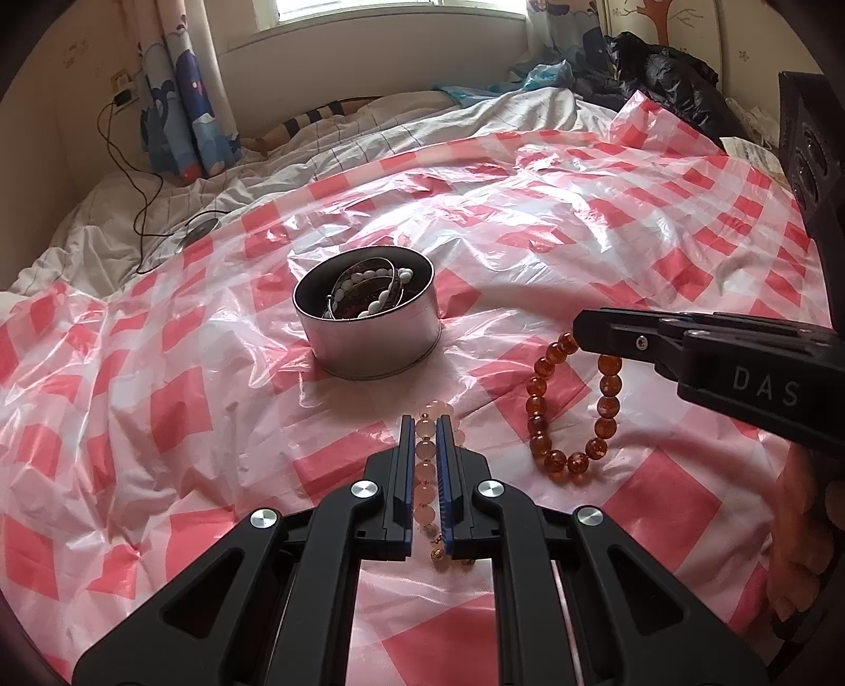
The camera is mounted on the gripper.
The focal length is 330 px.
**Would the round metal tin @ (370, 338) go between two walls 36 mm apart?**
No

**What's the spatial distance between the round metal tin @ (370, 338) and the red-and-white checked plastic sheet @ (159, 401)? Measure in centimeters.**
17.9 cm

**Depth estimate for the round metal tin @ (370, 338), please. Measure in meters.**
0.190 m

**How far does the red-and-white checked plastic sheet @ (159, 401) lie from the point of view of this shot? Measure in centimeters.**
18.9 cm

